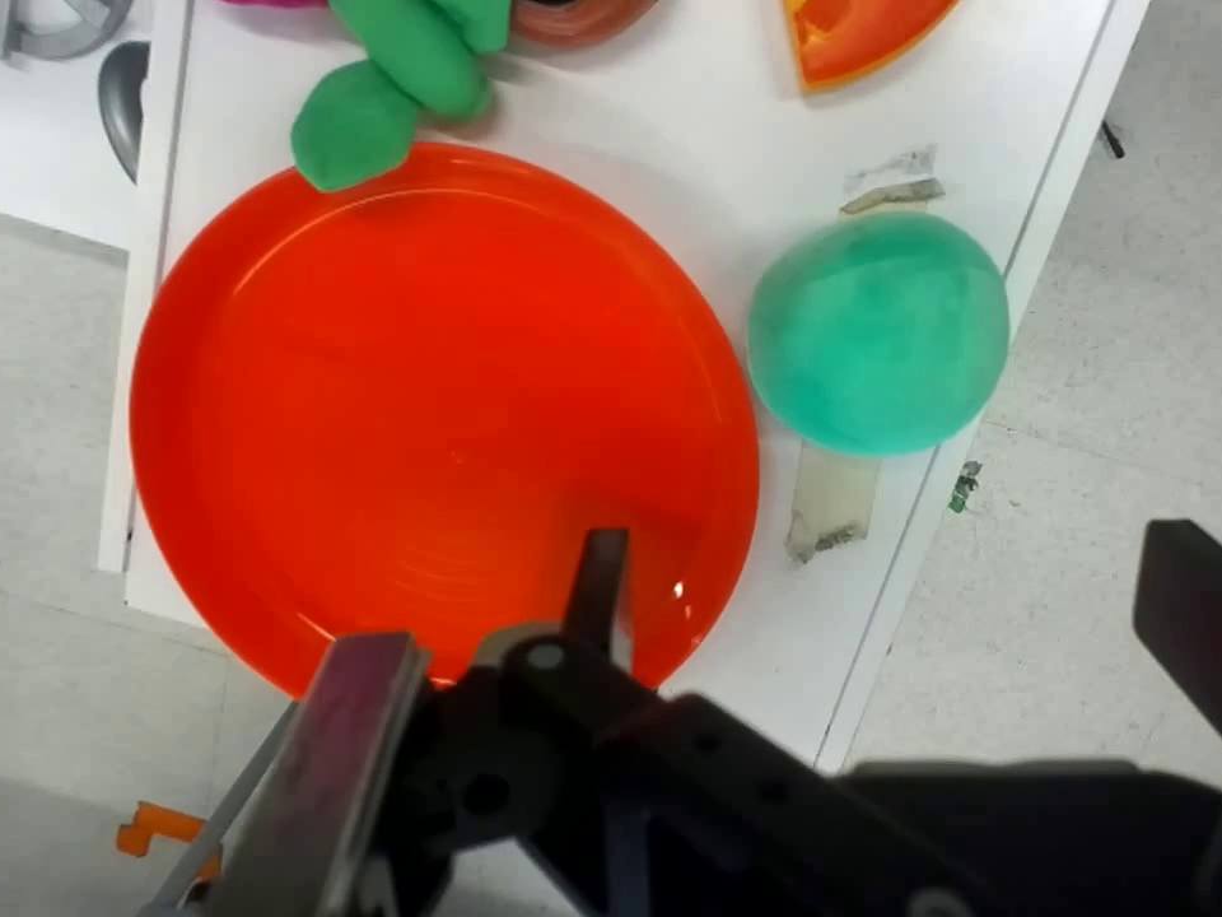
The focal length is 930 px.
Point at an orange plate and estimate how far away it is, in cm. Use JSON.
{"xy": [442, 383], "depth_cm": 28.5}
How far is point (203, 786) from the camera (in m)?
1.39
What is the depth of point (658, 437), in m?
0.28
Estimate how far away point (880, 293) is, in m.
0.22
